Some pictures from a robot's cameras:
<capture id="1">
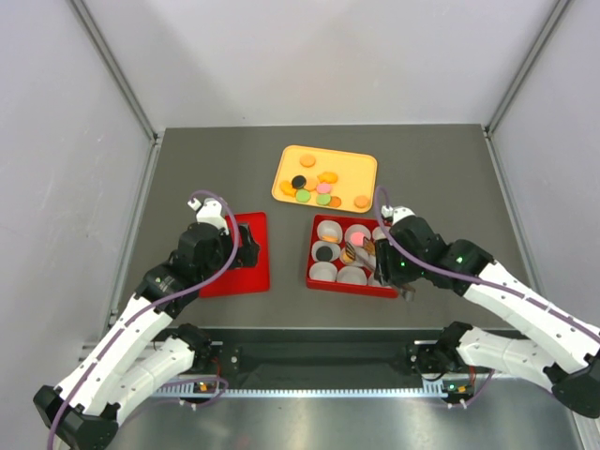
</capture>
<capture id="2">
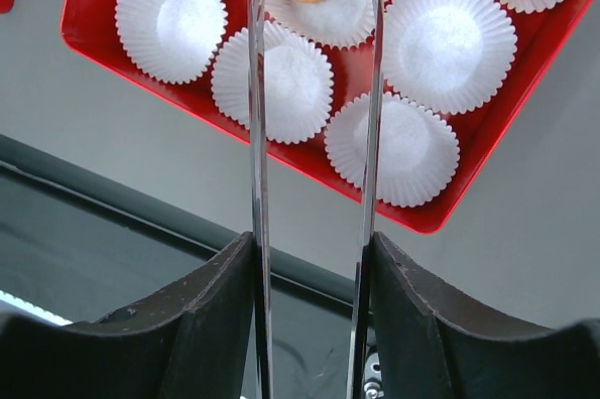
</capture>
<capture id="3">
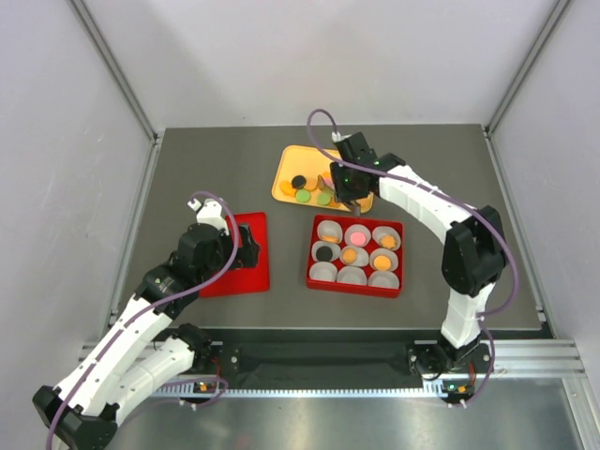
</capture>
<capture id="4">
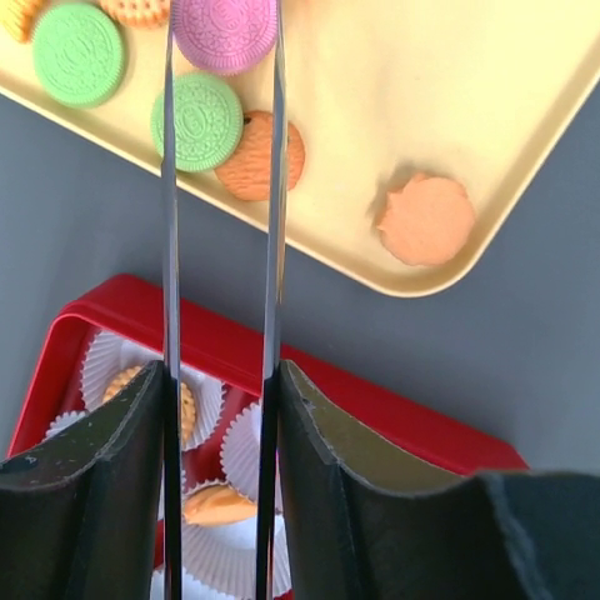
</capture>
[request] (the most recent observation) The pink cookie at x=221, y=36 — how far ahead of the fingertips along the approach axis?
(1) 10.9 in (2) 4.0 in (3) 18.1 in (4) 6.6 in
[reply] (2)
